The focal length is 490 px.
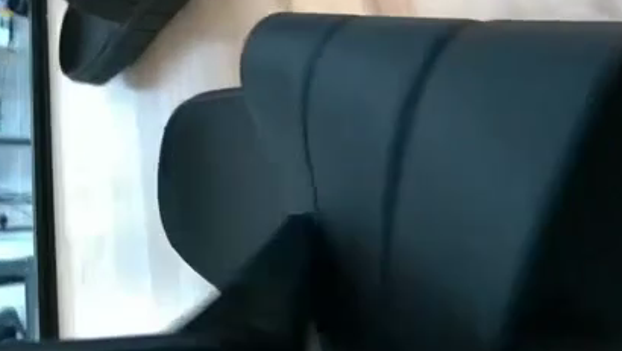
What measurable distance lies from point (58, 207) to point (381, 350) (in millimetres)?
566

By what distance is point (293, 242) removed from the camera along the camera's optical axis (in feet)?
0.302

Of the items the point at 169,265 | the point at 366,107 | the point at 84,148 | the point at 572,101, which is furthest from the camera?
the point at 84,148

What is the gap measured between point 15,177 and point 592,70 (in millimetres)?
3598

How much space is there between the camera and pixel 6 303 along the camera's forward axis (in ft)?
8.225

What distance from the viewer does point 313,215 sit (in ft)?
0.354

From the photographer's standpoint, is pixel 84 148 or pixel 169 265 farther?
pixel 84 148

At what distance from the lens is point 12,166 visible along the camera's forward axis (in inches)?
122.88

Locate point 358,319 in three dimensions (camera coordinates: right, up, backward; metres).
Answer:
(0.009, -0.026, -0.091)

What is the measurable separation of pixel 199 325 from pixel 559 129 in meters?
0.053

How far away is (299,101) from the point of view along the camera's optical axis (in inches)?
4.30

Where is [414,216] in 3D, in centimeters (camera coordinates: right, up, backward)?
(1.7, -0.7, -8.1)

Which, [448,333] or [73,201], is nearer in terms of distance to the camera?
[448,333]

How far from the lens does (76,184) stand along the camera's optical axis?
506 millimetres

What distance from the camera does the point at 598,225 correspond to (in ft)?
0.248

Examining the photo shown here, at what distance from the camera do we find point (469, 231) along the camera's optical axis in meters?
0.073

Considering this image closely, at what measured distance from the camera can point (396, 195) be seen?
0.275ft

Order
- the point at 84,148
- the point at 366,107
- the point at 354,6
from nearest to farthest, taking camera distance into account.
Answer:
the point at 366,107
the point at 354,6
the point at 84,148

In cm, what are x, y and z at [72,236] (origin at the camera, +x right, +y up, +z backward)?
(-24.9, -6.3, -51.9)

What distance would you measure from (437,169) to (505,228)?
0.047 feet

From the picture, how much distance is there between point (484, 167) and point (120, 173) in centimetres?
36.9

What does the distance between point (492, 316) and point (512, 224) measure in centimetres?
1.5

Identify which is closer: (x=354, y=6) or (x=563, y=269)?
(x=563, y=269)
